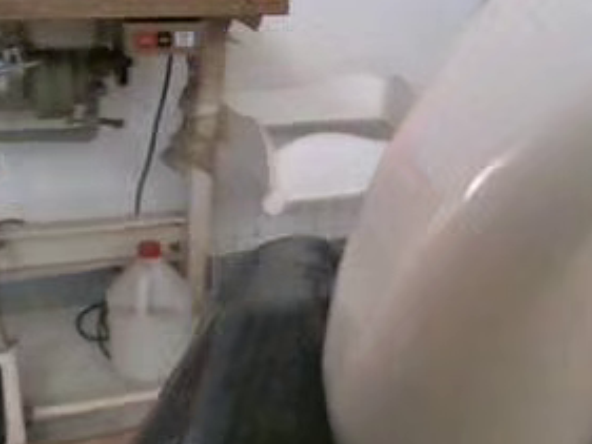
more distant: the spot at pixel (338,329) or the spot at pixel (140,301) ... The spot at pixel (140,301)
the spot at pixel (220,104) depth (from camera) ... 140 centimetres
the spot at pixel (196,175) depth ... 146 centimetres
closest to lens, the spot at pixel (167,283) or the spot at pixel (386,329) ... The spot at pixel (386,329)
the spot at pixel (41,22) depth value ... 114 centimetres
